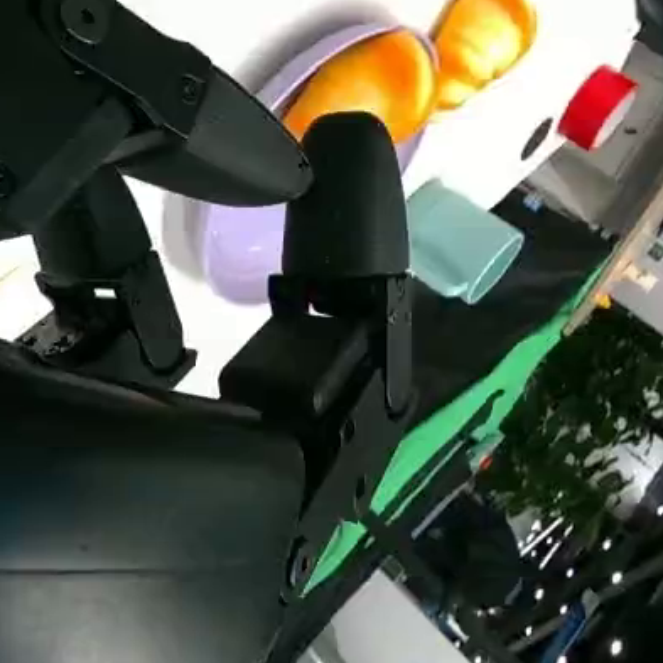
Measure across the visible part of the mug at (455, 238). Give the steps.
Actual size ≈ 8.0 cm
Edges: (427, 284), (475, 206)
Apparent size = √((475 − 427)² + (284 − 206)²) = 92 px
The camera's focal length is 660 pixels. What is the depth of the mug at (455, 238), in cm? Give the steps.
Depth = focal length × actual size ÷ apparent size = 660 × 8.0 ÷ 92 = 57.4 cm
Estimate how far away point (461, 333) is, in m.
1.025
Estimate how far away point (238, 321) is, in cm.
46.5
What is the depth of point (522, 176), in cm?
81.2
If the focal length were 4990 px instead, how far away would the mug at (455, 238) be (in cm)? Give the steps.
Depth = focal length × actual size ÷ apparent size = 4990 × 8.0 ÷ 92 = 433.9 cm
